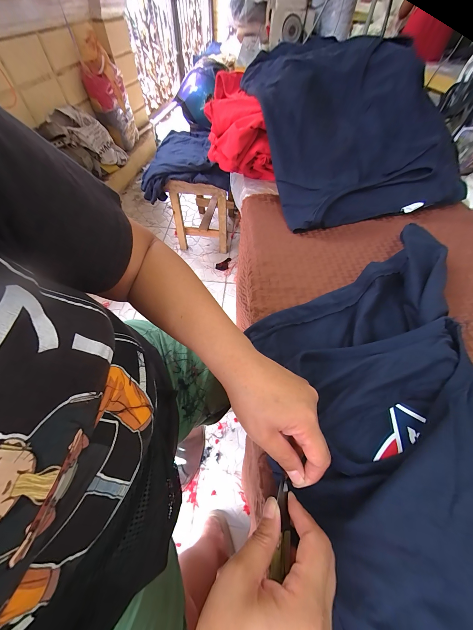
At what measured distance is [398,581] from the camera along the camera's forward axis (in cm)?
17.3

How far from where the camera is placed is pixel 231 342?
8.22 inches

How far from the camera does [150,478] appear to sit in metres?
0.231

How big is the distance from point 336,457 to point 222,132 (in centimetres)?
60.8

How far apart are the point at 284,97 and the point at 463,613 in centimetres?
77.0

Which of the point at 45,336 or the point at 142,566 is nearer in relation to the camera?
the point at 45,336

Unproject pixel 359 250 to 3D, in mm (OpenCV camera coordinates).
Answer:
(230, -118, 415)

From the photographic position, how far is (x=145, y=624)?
268 mm

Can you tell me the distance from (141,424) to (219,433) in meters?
0.712

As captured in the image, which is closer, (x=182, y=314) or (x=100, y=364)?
(x=100, y=364)

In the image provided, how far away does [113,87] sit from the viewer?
145.3cm

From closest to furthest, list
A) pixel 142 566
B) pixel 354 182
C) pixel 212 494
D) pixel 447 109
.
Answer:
pixel 142 566 < pixel 354 182 < pixel 447 109 < pixel 212 494

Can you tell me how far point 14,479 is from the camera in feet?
0.409

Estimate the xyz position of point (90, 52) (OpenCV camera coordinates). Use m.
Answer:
(-0.858, -1.551, 1.348)

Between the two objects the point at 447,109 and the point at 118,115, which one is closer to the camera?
the point at 447,109

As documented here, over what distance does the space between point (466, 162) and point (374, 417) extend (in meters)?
0.737

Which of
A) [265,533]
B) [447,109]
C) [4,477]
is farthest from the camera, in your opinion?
[447,109]

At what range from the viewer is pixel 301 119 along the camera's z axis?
455mm

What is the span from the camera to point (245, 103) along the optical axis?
46.5cm

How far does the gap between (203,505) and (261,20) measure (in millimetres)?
2045

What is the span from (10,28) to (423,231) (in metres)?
1.927

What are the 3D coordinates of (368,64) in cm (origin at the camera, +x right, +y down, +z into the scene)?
(26.8, -50.4, 45.5)

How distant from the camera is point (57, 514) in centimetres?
15.6
